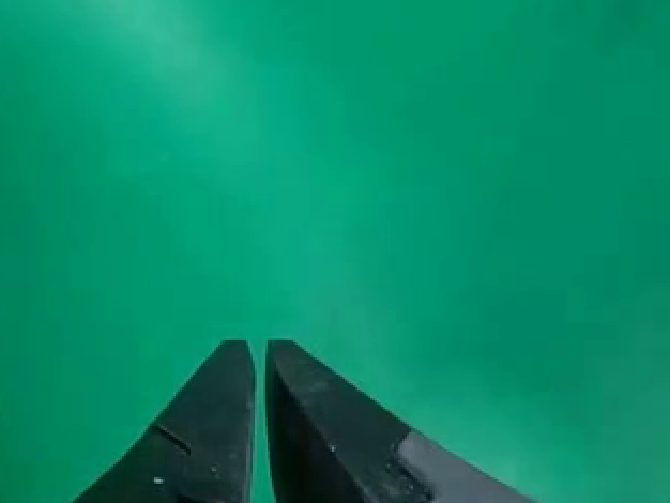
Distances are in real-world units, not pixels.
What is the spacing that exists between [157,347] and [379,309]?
131mm

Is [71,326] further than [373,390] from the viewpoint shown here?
Yes

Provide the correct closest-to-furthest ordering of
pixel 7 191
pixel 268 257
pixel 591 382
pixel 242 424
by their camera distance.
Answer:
pixel 242 424, pixel 591 382, pixel 268 257, pixel 7 191

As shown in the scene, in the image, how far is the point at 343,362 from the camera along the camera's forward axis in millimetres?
377

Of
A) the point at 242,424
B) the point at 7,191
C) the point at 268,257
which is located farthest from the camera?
the point at 7,191

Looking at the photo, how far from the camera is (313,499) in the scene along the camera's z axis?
78 millimetres

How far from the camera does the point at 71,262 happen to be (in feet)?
1.37

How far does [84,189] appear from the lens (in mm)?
421

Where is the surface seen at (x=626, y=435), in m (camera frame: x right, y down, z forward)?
(0.131, 0.085, 0.348)

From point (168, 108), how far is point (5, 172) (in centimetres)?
12.4

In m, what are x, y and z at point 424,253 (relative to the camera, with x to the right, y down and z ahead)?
(0.044, 0.001, 0.376)

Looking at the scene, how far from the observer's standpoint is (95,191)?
419mm

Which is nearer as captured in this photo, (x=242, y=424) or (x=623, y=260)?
(x=242, y=424)

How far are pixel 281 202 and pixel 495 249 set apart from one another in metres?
0.12

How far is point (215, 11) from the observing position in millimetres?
417

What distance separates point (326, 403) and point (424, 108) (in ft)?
1.05

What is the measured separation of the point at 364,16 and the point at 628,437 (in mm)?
251

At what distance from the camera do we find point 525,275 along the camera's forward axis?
365mm

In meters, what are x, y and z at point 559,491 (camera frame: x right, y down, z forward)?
(0.103, 0.113, 0.350)

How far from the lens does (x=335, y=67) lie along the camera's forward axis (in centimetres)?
39.8

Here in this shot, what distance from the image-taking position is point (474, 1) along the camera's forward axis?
1.269 ft

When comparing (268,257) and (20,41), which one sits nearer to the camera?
(268,257)

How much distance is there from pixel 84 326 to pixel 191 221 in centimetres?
9.4
